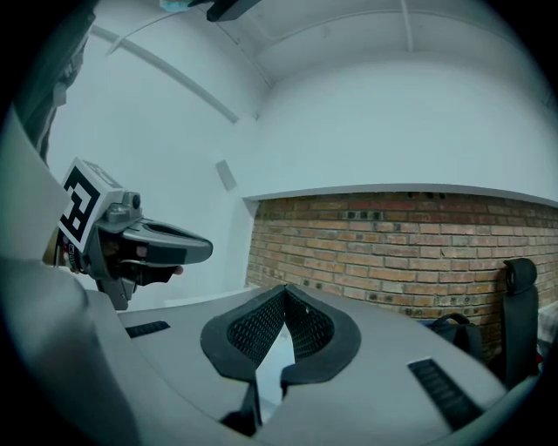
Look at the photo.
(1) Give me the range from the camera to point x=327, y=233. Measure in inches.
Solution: 28.4 inches.
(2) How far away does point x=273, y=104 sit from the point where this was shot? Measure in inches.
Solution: 43.2 inches.
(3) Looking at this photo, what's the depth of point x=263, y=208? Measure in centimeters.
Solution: 102.6 centimeters.
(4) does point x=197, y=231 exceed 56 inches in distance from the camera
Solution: No.
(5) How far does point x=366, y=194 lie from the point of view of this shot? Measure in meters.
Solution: 0.646 meters.
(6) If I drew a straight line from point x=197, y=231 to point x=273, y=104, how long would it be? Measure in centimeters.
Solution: 140.6 centimeters.
